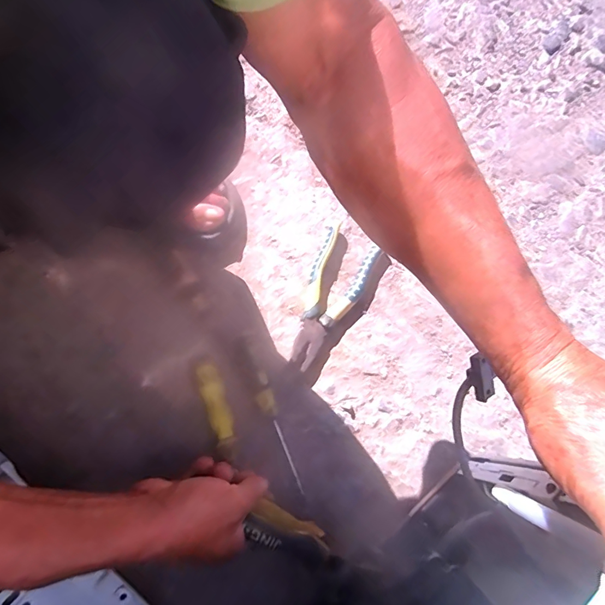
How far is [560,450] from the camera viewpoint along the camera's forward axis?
205mm

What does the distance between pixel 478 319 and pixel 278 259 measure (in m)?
0.338

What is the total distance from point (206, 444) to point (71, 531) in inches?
7.53

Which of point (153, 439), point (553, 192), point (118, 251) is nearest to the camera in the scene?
point (153, 439)

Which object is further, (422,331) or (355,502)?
(422,331)

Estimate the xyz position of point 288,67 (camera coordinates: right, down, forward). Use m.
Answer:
(-0.009, -0.142, 0.259)

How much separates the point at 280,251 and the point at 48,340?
298 millimetres

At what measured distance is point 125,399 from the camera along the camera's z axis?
49.2 centimetres

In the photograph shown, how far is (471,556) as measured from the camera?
40.7 centimetres

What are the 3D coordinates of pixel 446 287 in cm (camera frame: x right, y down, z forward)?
(8.6, -0.9, 25.5)

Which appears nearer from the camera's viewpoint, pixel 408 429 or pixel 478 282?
pixel 478 282

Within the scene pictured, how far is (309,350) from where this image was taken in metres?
0.503

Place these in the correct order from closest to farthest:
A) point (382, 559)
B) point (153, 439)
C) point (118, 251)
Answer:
1. point (382, 559)
2. point (153, 439)
3. point (118, 251)

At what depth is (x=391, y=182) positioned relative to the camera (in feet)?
0.837

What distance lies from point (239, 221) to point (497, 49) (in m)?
0.502

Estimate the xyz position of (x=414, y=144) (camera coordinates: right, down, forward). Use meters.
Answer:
(0.065, -0.091, 0.248)

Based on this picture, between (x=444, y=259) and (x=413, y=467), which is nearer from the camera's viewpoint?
(x=444, y=259)

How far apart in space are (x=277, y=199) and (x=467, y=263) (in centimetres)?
37.6

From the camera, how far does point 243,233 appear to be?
1.828 ft

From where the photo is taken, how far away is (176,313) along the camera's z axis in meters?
0.512

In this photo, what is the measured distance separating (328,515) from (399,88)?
0.407 metres

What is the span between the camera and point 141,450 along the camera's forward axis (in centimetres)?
47.3

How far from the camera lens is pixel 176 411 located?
1.587 ft
